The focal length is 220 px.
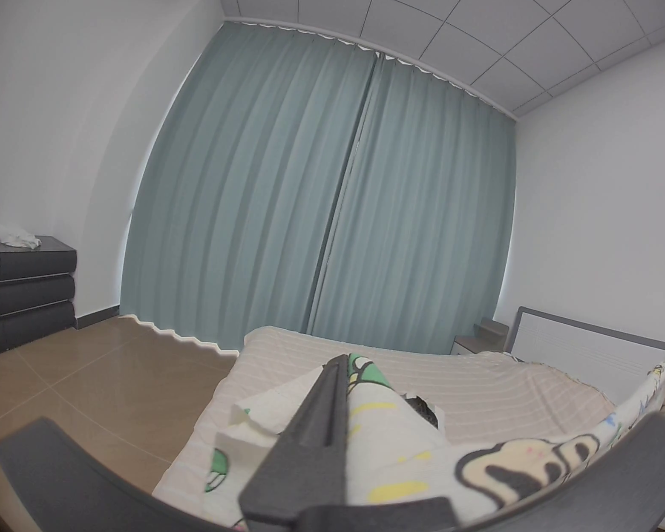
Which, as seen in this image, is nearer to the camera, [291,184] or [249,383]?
[249,383]

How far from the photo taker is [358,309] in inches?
65.29

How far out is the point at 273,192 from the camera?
1.53 metres

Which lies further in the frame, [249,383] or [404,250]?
[404,250]

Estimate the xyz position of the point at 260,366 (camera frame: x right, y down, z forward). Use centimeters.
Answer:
(-31.3, 43.9, 90.7)

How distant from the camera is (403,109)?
5.147ft

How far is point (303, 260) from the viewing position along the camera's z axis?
5.193 ft

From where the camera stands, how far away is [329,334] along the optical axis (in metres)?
1.65

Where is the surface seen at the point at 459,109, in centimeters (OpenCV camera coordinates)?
(124.2, -152.6, 162.6)

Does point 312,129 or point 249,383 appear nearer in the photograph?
point 249,383

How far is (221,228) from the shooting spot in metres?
1.52

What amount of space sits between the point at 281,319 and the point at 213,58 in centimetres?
235.9

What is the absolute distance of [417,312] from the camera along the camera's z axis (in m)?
1.71

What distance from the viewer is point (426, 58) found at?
4.694 ft

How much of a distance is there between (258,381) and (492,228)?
2164 mm

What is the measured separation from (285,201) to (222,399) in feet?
4.19

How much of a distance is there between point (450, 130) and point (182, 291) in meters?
2.66

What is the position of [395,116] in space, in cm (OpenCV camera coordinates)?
(52.3, -125.8, 156.7)

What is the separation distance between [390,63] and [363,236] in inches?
67.53

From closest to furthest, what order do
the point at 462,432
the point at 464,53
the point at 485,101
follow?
the point at 462,432
the point at 464,53
the point at 485,101

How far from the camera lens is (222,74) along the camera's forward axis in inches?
54.14

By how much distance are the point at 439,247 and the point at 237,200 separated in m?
1.62

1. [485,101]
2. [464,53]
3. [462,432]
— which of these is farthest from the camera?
[485,101]
